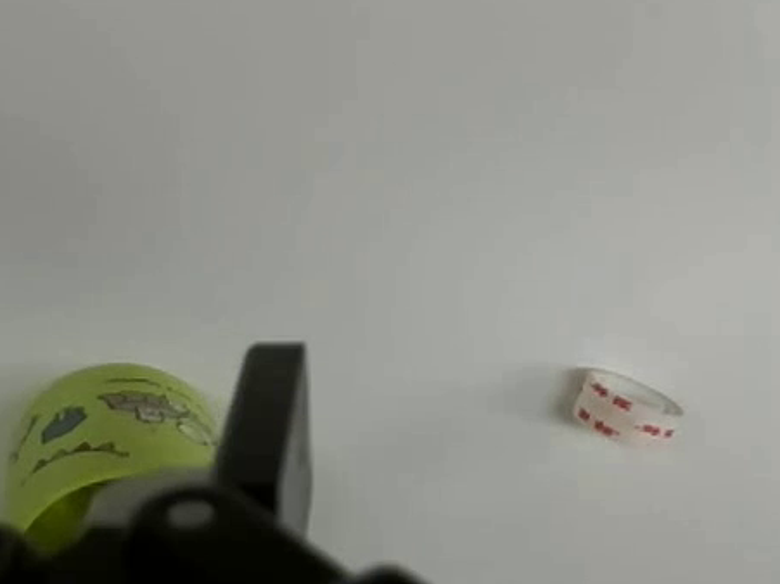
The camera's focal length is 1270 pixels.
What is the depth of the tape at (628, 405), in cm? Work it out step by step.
Actual size ~ 4.8 cm
Opposite edges: (572, 390), (677, 429)
Apparent size = sqrt((677 - 572)**2 + (429 - 390)**2) = 112 px
Depth = focal length * actual size / apparent size = 1270 * 4.8 / 112 = 54.4 cm
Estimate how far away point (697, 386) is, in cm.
57.2
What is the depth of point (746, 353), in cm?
57.3
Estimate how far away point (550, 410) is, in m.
0.556
